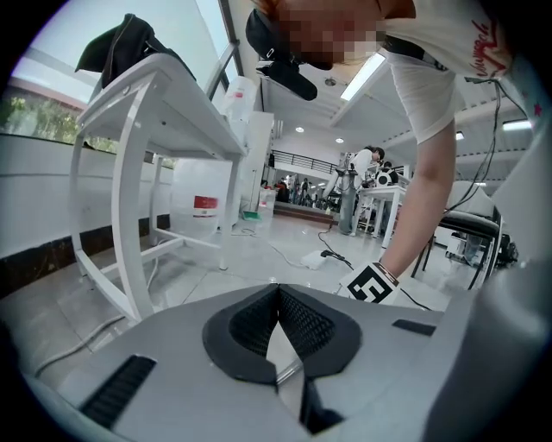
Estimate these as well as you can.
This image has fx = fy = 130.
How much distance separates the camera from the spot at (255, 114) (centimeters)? 199.2 centimetres
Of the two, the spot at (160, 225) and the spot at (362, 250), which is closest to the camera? The spot at (160, 225)
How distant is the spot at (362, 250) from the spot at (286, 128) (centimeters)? 466.5 centimetres
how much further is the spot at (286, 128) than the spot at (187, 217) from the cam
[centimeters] 348.6 centimetres
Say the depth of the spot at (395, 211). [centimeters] 104.7 centimetres
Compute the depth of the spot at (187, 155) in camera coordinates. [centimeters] 38.1 centimetres
